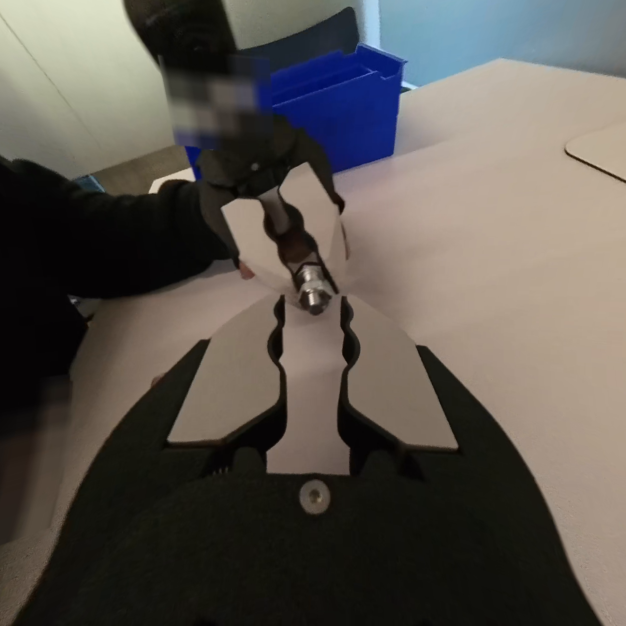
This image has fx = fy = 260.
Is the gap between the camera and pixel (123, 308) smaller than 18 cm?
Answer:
no
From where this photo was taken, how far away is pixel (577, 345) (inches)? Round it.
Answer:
7 in
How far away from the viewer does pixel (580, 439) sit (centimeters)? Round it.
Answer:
14 cm
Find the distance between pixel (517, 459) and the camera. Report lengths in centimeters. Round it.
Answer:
6 cm
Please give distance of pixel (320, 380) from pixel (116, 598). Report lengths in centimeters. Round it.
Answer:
16 cm
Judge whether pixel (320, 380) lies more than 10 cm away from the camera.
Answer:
yes
